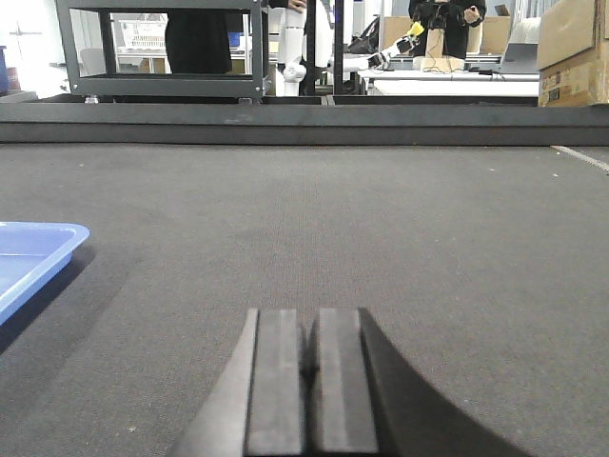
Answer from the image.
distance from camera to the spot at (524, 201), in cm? 66.5 cm
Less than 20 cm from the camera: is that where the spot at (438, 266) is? No
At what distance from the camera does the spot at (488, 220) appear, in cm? 60.2 cm
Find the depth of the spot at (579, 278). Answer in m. 0.461 m
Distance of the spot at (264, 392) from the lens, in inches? 3.3 in
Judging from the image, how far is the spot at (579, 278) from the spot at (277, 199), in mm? 389 mm
